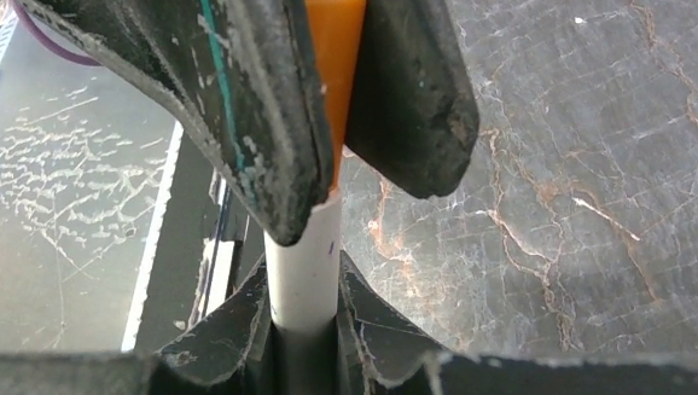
What's the depth of the spot at (259, 361) in this frame? Tell me briefly.
Answer: From the lens, the spot at (259, 361) is about 0.074m away.
Camera-to-spot at (587, 307) range? Tell me briefly.
Answer: From the lens, the spot at (587, 307) is about 0.236m away.
What's the as-the-crow-flies distance from the spot at (330, 30) to the spot at (587, 307)? Use a full sentence.
Answer: The direct distance between the spot at (330, 30) and the spot at (587, 307) works out to 0.218m.
distance the spot at (259, 361) and the spot at (378, 210)
Use a full sentence.
Answer: From the spot at (259, 361) to the spot at (378, 210) it is 0.230m.
